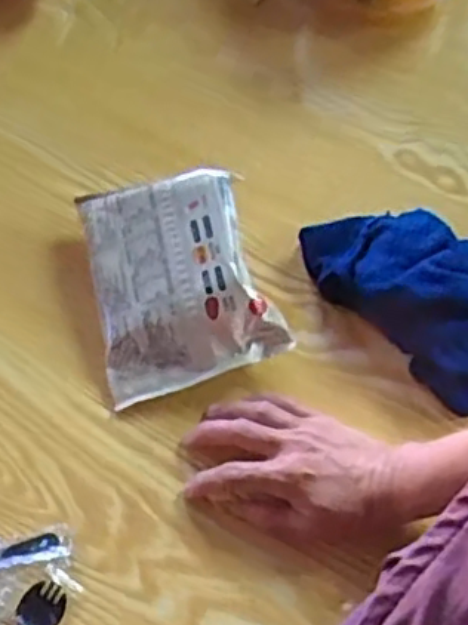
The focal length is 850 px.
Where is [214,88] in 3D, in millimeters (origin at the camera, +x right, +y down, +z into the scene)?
(-20, -213, 821)

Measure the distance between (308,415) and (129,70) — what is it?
0.394m

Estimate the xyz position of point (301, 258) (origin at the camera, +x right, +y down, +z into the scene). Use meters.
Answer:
(0.057, -0.046, 0.739)

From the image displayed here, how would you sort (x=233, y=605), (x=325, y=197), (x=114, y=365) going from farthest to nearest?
(x=325, y=197), (x=114, y=365), (x=233, y=605)

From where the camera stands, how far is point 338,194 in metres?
0.771

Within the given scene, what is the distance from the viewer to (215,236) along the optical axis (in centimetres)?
67.2

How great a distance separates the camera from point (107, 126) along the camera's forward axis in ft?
2.599

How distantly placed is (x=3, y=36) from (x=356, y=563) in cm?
60.0

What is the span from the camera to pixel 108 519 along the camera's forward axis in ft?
2.053

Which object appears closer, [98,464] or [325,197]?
[98,464]

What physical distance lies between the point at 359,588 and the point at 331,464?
0.092m

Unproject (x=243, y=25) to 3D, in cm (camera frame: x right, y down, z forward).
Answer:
(0.9, -29.0, 88.2)

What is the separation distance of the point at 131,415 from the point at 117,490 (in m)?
0.061

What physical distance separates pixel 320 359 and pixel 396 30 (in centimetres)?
36.8

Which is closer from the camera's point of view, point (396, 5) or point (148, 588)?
point (148, 588)

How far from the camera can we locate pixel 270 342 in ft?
2.204

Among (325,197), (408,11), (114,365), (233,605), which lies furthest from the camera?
(408,11)

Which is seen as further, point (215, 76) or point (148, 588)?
point (215, 76)

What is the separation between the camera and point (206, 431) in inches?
25.36

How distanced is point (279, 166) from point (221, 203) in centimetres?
12.2

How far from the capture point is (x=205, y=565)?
61.7 cm

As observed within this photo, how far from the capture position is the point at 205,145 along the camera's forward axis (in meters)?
0.786

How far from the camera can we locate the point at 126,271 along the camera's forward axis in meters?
0.683
